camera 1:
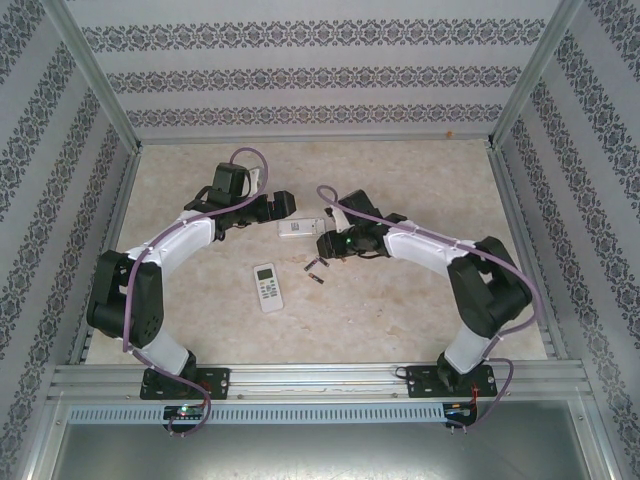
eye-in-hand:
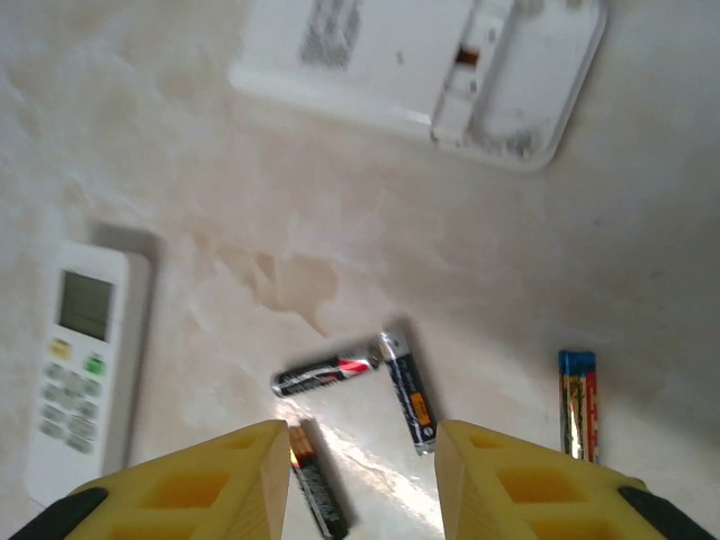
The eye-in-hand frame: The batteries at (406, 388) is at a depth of 5.8 inches.
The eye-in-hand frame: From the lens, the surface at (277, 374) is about 6.7 inches away.
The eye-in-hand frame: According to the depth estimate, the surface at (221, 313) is 7.5 inches from the camera.
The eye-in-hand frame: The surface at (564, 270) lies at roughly 5.4 inches from the camera.
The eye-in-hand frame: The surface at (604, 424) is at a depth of 5.1 inches.
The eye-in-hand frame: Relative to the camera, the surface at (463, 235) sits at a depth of 5.9 inches.
